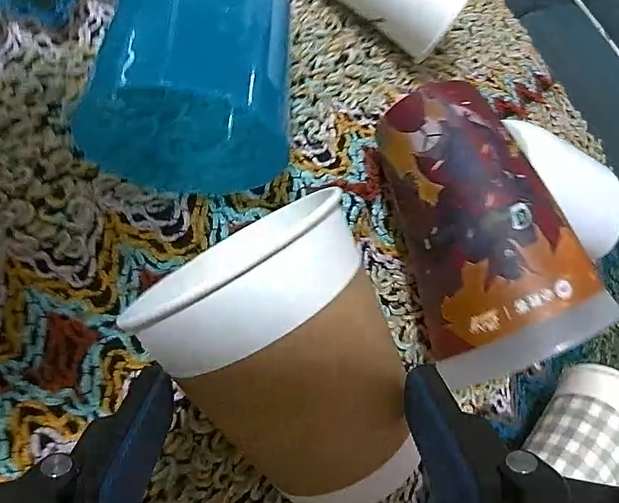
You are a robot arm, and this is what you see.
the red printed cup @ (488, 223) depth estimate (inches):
5.8
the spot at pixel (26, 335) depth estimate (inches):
4.9
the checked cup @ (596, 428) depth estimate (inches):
6.4
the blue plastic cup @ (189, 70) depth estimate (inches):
4.3
